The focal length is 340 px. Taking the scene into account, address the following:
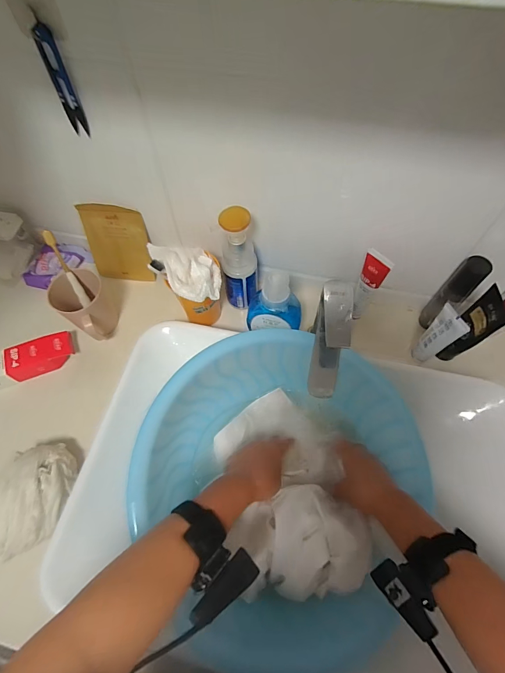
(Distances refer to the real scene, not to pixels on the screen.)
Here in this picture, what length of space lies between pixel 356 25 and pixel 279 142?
0.151 m

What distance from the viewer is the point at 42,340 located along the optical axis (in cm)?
57.6

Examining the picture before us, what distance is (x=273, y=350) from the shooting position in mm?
494

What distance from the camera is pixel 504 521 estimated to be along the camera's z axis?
43.5 cm

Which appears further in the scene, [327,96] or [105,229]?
[105,229]

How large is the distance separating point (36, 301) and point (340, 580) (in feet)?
2.321

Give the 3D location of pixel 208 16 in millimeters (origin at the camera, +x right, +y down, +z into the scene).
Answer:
(-47, -342, 367)

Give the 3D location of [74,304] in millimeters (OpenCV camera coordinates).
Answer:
(-295, -53, 568)

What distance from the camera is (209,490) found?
365 millimetres

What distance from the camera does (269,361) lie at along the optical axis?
1.677 ft

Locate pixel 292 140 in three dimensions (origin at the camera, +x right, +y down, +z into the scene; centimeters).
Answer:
(5.7, -28.2, 49.4)

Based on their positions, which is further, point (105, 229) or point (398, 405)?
point (105, 229)

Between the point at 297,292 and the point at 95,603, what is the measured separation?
1.648 ft

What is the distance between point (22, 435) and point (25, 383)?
107 millimetres

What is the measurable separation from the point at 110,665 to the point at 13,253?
2.232 ft

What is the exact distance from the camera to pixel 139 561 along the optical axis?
278 millimetres

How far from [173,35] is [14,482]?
55.4 centimetres

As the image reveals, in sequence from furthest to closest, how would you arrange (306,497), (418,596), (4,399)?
(4,399) → (306,497) → (418,596)

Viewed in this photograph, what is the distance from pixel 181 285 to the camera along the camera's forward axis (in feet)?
1.597

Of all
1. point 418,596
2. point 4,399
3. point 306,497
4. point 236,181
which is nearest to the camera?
point 418,596

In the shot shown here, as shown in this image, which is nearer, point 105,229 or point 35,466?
point 35,466

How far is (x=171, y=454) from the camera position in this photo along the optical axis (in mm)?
465

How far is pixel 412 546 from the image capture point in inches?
13.98
